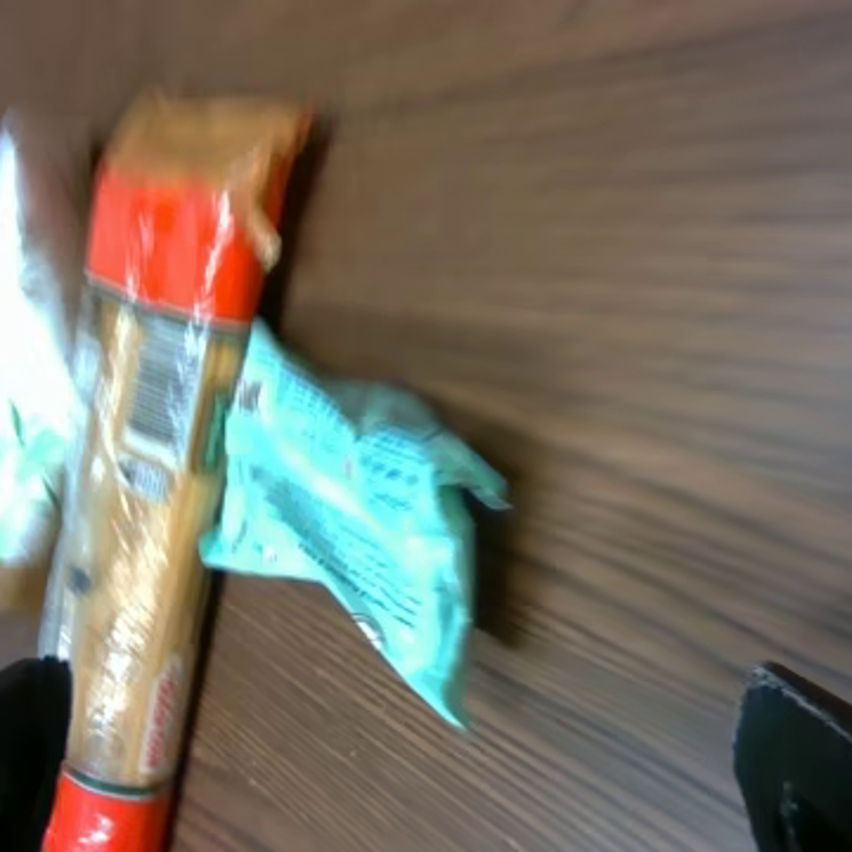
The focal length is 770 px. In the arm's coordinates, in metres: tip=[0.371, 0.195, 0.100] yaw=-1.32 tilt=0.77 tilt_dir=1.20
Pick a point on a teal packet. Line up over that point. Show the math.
Teal packet: pixel (349, 474)
Spot straight below the gripper: (681, 570)
Offset right in the picture: about -0.075 m
Offset up in the picture: about 0.020 m
Picture right, in the arm's axes = (cos(yaw), sin(yaw)) = (cos(-1.32), sin(-1.32)) = (0.248, -0.969)
Picture up, in the arm's axes = (-sin(yaw), cos(yaw)) = (0.969, 0.248)
Move = offset right * picture right + offset up * picture up = -0.075 * (0.248, -0.969) + 0.020 * (0.969, 0.248) = (0.001, 0.078) m
Target = tip + move = (0.371, 0.195) + (0.001, 0.078) = (0.372, 0.273) m
Distance to move = sqrt(0.001^2 + 0.078^2) = 0.078 m
Lined up before moving (within 0.02 m)? 0.078 >= 0.02, so no
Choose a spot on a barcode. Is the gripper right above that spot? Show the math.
Barcode: pixel (171, 358)
Spot straight below the gripper: (681, 570)
Offset right in the picture: about -0.162 m
Offset up in the picture: about 0.054 m
Picture right, in the arm's axes = (cos(yaw), sin(yaw)) = (cos(-1.32), sin(-1.32)) = (0.248, -0.969)
Picture up, in the arm's axes = (-sin(yaw), cos(yaw)) = (0.969, 0.248)
Move = offset right * picture right + offset up * picture up = -0.162 * (0.248, -0.969) + 0.054 * (0.969, 0.248) = (0.012, 0.170) m
Target = tip + move = (0.371, 0.195) + (0.012, 0.170) = (0.383, 0.365) m
Distance to move = sqrt(0.012^2 + 0.170^2) = 0.170 m
Lined up (within 0.02 m)? 0.170 >= 0.02, so no
